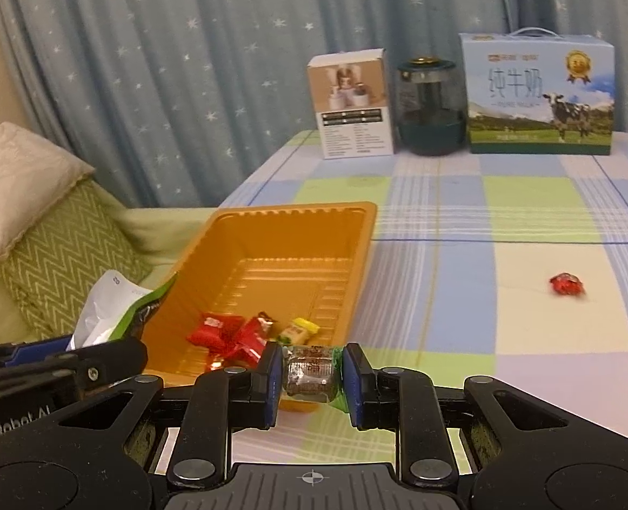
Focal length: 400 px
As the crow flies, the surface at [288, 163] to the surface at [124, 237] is six hundred seventy millimetres.
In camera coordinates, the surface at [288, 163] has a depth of seven hundred seventy-nine millimetres.
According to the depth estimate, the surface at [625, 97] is six hundred forty-three millimetres from the camera.
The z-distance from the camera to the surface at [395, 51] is eight hundred thirty-five millimetres.
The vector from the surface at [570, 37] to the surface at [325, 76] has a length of four hundred sixty-three millimetres.
